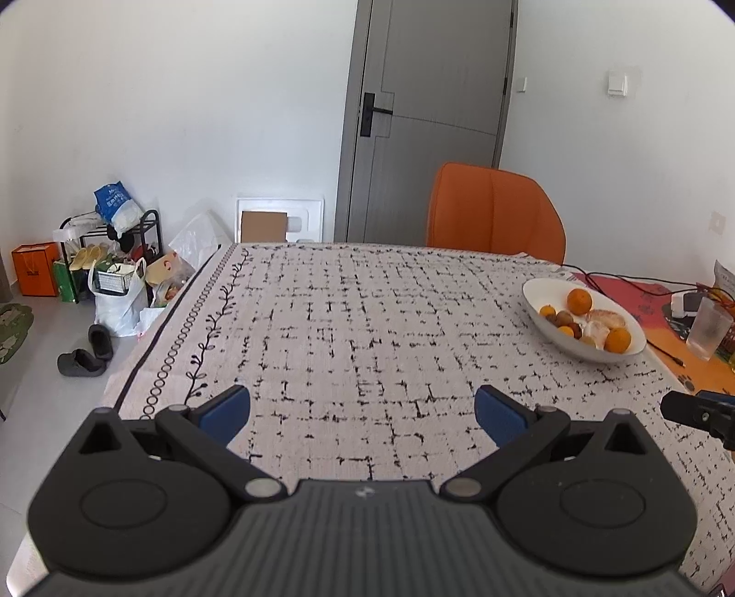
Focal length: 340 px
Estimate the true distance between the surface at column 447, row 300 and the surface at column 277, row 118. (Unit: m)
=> 1.50 m
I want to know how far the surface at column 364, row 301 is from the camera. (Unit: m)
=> 0.44 m
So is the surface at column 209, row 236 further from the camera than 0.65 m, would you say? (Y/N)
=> Y
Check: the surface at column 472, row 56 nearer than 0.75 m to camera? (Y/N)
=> N
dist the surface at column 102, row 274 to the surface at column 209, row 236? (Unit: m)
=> 0.60 m
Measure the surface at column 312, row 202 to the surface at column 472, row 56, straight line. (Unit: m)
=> 1.21 m
